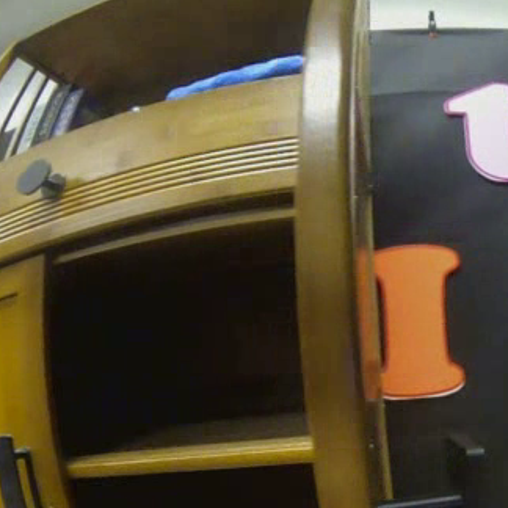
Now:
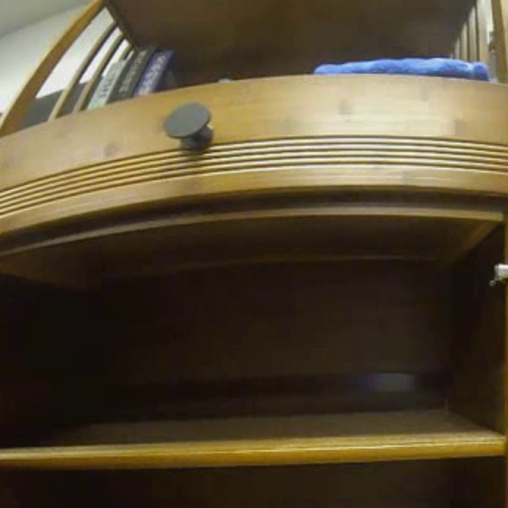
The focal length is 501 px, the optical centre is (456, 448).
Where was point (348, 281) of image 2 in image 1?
[273, 284]
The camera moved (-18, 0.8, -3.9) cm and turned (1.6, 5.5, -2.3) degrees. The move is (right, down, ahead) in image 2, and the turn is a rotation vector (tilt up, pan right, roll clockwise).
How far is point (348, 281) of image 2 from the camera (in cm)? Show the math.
Same point in image 1: (273, 284)
Lens distortion: too large to triangulate
Estimated depth ≈ 74.5 cm
